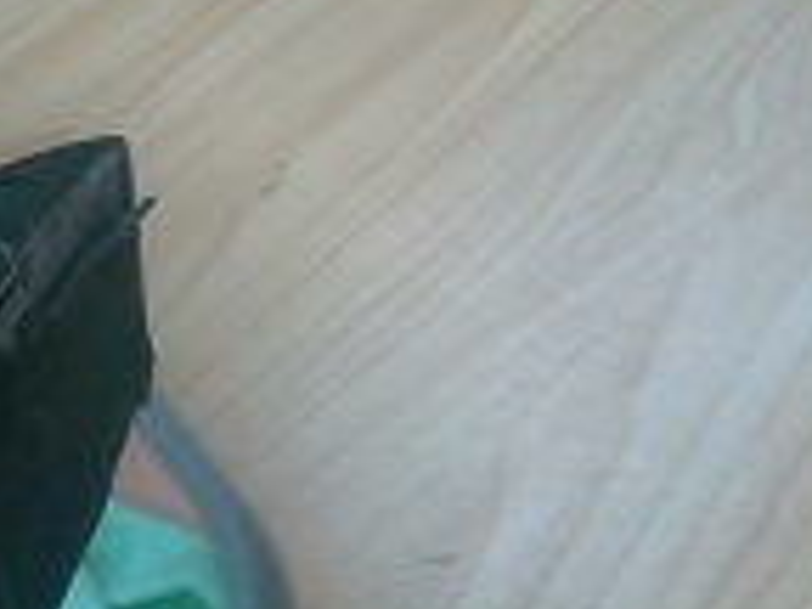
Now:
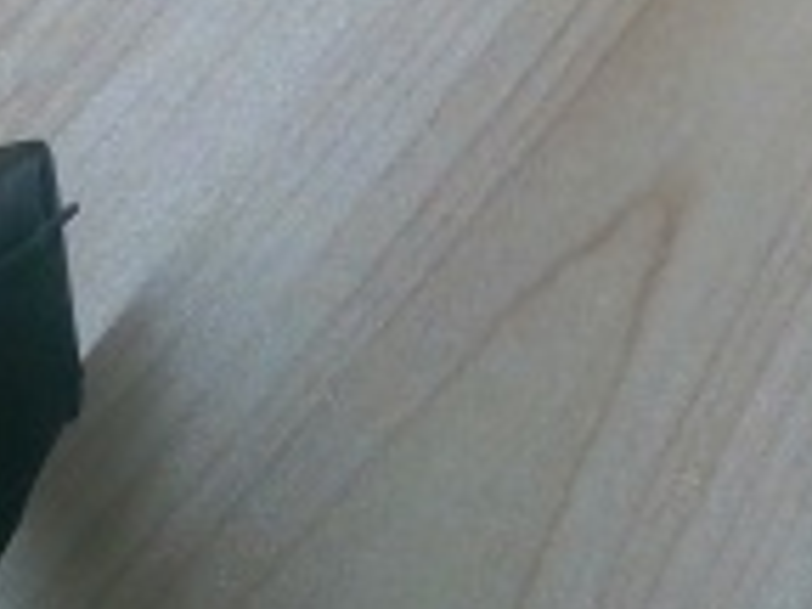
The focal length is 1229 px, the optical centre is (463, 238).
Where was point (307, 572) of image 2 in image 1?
out of view
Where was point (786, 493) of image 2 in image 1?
out of view
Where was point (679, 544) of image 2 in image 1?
out of view
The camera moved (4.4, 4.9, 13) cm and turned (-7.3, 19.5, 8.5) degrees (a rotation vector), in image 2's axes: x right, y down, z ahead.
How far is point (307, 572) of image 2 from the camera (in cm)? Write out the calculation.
Same point in image 1: out of view, so can't triangulate
Depth by eye ≈ 9.6 cm
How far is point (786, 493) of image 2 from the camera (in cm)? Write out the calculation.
Same point in image 1: out of view, so can't triangulate
Depth by eye ≈ 9.8 cm
